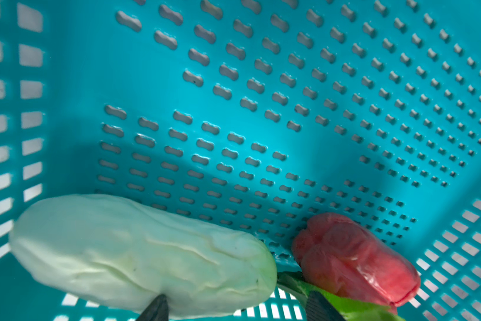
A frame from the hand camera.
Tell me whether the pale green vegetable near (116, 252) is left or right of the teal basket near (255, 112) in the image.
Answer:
left
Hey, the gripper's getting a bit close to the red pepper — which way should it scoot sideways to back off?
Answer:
left
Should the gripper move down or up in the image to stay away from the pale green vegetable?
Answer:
down
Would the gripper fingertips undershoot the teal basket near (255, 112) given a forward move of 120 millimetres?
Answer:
nope
